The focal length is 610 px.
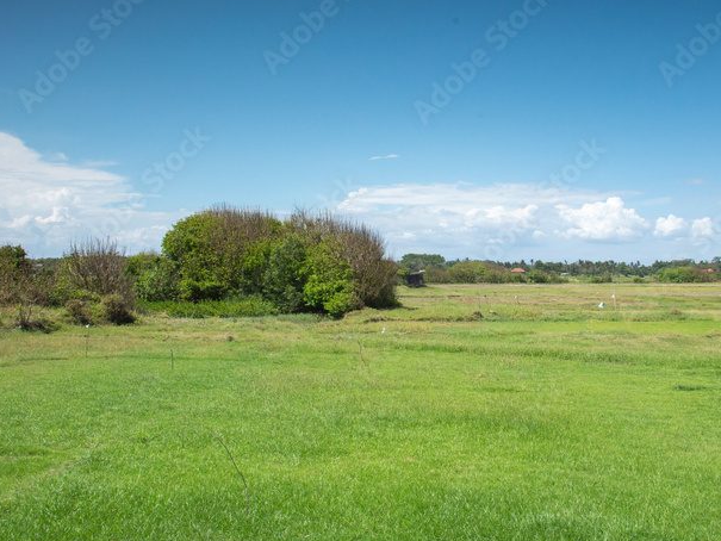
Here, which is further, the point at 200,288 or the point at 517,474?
the point at 200,288

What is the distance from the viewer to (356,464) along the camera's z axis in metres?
11.0

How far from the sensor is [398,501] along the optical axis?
30.2 feet

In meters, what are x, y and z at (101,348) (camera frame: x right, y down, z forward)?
(-11.08, 3.35, 27.37)

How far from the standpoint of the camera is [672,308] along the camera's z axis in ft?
167

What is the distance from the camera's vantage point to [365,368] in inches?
869

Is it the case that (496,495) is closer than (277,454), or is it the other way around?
(496,495)

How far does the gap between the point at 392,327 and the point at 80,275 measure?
851 inches

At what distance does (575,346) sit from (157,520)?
23449mm

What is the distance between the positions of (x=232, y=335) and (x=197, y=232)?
24.4m

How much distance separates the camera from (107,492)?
370 inches

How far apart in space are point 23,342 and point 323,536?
2452 centimetres

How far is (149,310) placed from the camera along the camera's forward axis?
159ft

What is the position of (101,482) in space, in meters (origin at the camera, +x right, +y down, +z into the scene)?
(-3.95, 3.25, 9.86)

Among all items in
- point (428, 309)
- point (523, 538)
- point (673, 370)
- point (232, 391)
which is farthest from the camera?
point (428, 309)

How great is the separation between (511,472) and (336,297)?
39.0 meters

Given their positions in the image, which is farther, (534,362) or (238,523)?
(534,362)

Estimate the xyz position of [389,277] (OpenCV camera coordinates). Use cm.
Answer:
(272, 59, 5562)

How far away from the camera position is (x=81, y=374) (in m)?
20.2

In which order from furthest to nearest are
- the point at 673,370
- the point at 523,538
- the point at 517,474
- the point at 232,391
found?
the point at 673,370, the point at 232,391, the point at 517,474, the point at 523,538

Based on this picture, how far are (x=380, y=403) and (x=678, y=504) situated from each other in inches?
313

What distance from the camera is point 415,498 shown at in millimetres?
9264

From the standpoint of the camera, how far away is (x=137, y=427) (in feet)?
44.2
